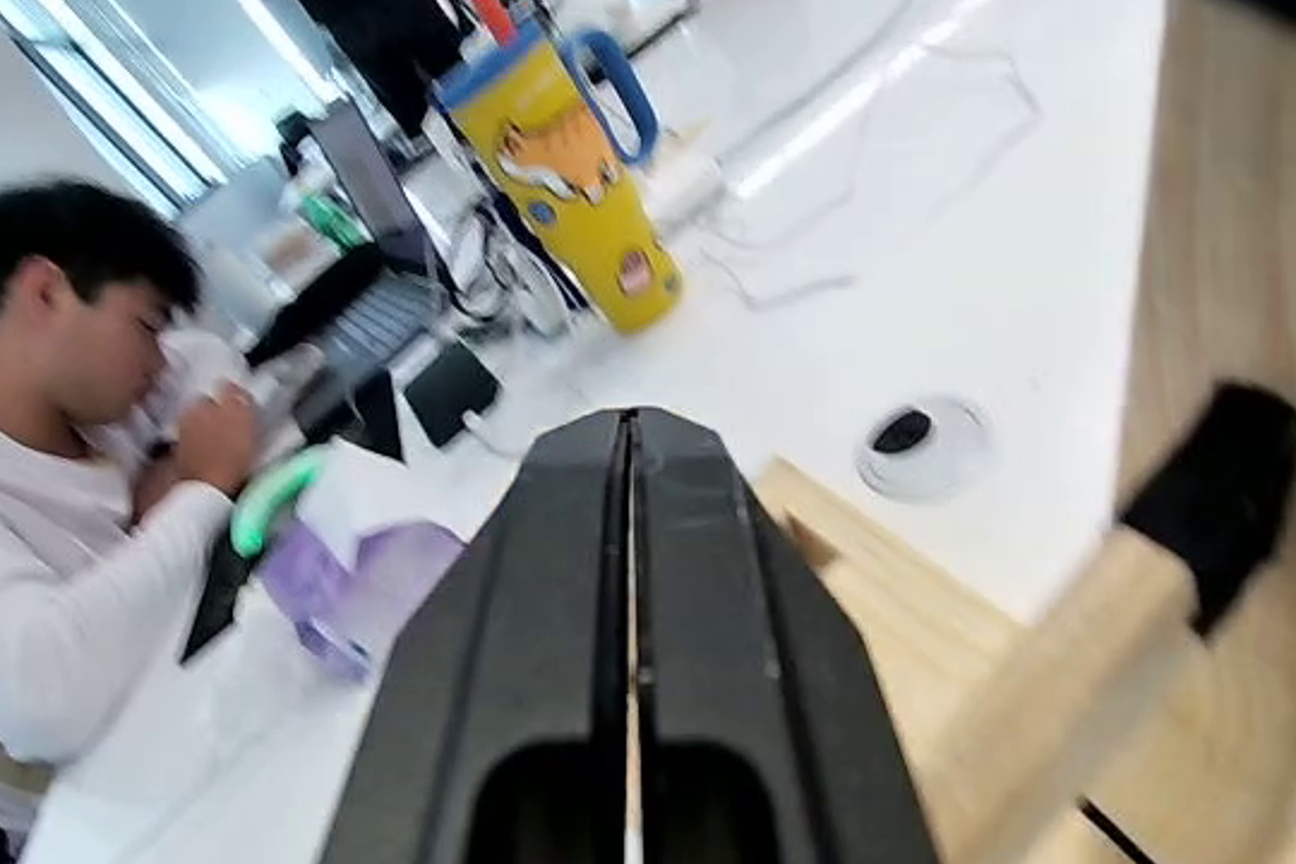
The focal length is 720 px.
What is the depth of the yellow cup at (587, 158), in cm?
50.3
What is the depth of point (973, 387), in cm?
32.7
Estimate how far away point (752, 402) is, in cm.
41.5
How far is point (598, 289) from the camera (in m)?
0.550
